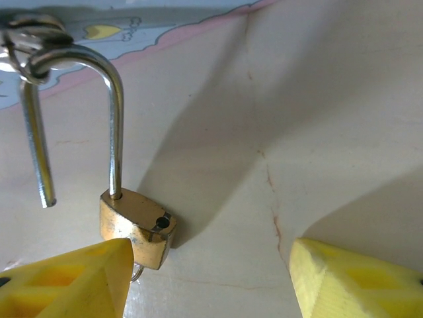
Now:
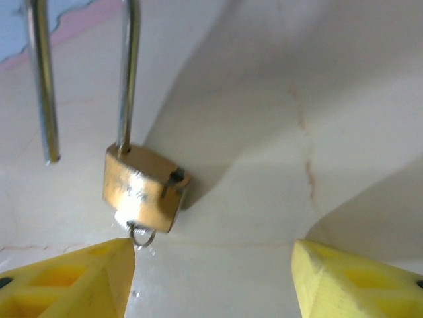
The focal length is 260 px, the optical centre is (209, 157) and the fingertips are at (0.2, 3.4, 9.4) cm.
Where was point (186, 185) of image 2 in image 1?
[170, 231]
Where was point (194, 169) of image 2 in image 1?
[181, 213]
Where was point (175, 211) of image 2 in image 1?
[163, 251]
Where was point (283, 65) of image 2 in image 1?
[253, 127]
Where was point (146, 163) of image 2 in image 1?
[135, 210]
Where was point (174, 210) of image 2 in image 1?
[162, 251]
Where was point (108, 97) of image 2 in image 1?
[103, 142]
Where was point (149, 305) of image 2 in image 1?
out of view
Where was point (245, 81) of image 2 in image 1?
[221, 138]
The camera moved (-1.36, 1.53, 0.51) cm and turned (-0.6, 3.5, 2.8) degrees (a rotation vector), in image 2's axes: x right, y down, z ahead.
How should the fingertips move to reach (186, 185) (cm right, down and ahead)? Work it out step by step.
Match in image 1: (170, 231)
Lens distortion: small
Corrected for the turn = (170, 231) rotated by (0.6, -3.5, -2.8) degrees = (157, 231)
Shift in y = 231 − 185 = 46 px
Pixels from centre = 231 − 157 = 74 px
Depth = (focal length × move down − pixels from centre × move ahead) / shift = (260 × 1.53 − 74 × 0.51) / 46 = (397.8 − 37.74) / 46 = 360.06 / 46 = 7.8 cm
Right of the camera = (x − centre x) × depth / focal length = (186 − 209) × 7.8 / 260 = -0.7 cm
Down from the camera = (y − centre y) × depth / focal length = (185 − 157) × 7.8 / 260 = 0.8 cm
From the fingertips = (right, down, depth) − fingertips = (-0.7, 0.8, 7.8) − (0.2, 3.4, 9.4) = (-0.9, -2.6, -1.6) cm
Between the fingers? no
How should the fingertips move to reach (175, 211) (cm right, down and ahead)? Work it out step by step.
Match in image 1: (163, 251)
Lens distortion: small
Corrected for the turn = (163, 251) rotated by (0.6, -3.5, -2.8) degrees = (151, 252)
Shift in y = 252 − 211 = 41 px
Pixels from centre = 252 − 157 = 95 px
Depth = (focal length × move down − pixels from centre × move ahead) / shift = (260 × 1.53 − 95 × 0.51) / 41 = (397.8 − 48.45) / 41 = 349.35 / 41 = 8.5 cm
Right of the camera = (x − centre x) × depth / focal length = (175 − 209) × 8.5 / 260 = -1.1 cm
Down from the camera = (y − centre y) × depth / focal length = (211 − 157) × 8.5 / 260 = 1.8 cm
From the fingertips = (right, down, depth) − fingertips = (-1.1, 1.8, 8.5) − (0.2, 3.4, 9.4) = (-1.3, -1.6, -0.9) cm
Between the fingers? no
